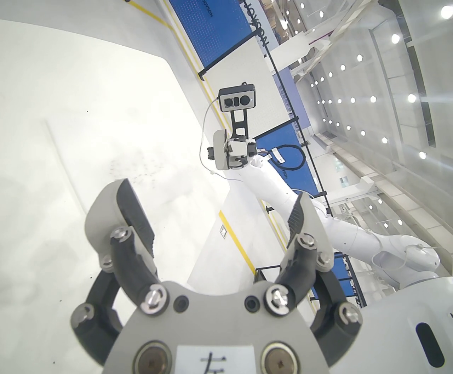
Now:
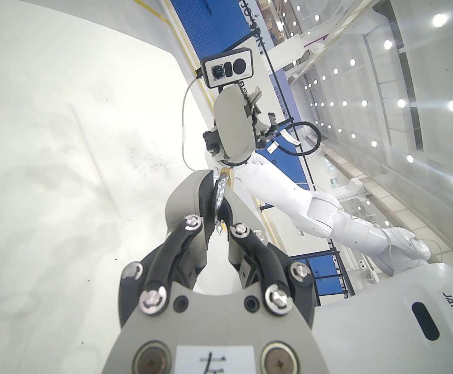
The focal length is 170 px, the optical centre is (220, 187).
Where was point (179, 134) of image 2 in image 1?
[170, 141]
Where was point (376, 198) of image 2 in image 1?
[388, 196]
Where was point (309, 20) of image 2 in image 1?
[313, 17]
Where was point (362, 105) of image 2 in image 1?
[371, 101]
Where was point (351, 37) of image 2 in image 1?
[357, 32]
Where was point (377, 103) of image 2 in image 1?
[386, 98]
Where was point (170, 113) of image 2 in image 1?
[159, 119]
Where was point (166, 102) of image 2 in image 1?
[155, 108]
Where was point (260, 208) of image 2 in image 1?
[267, 209]
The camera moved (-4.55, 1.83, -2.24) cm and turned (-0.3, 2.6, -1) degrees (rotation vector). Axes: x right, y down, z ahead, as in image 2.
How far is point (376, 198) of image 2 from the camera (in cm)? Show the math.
In image 1: (388, 196)
Lens distortion: too large to triangulate
Depth ≈ 471.1 cm
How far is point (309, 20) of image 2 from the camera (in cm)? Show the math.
In image 1: (313, 17)
Lens distortion: too large to triangulate
Depth ≈ 433.8 cm
